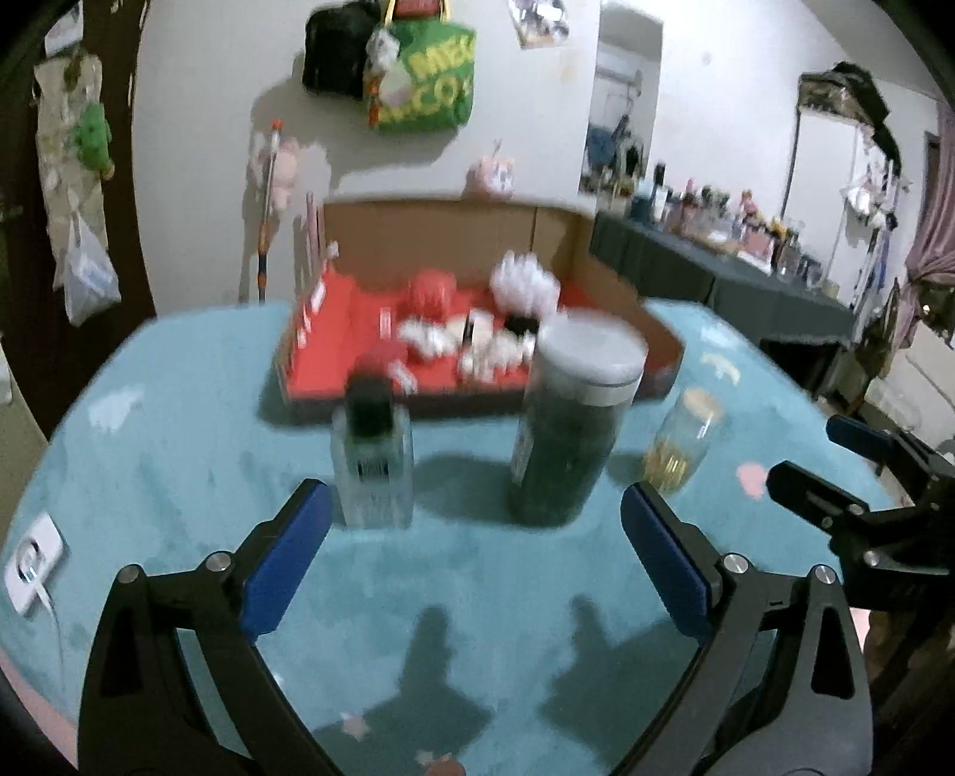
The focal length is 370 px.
Which direction on screen, down or up, brings the blue cloth at (499, 645) to the black cap at (369, 397)? up
With the cardboard box at (386, 240) as the reference, is the black cap at (369, 397) down or up on screen? down
vertically in the picture, does the green bag at (425, 92) go down or up to reach the black cap at (369, 397)? down
Depth relative to the camera, the black cap at (369, 397) vs the green bag at (425, 92): closer or farther? closer
